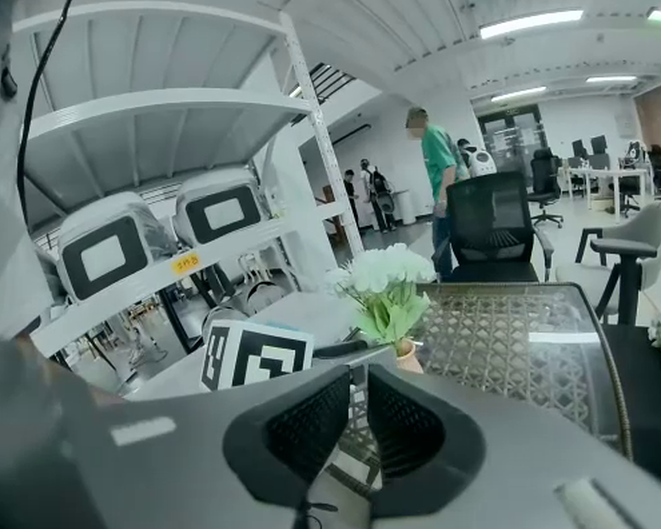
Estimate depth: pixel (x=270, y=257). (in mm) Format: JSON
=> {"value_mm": 3555}
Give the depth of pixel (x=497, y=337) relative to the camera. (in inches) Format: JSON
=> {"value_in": 13.5}
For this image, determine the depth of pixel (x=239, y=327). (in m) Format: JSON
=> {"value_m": 0.136}
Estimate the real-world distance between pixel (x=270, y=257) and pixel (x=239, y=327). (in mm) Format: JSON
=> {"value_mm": 3566}
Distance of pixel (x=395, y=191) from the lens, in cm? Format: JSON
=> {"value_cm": 400.0}
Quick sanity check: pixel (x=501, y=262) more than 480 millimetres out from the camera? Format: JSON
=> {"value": true}
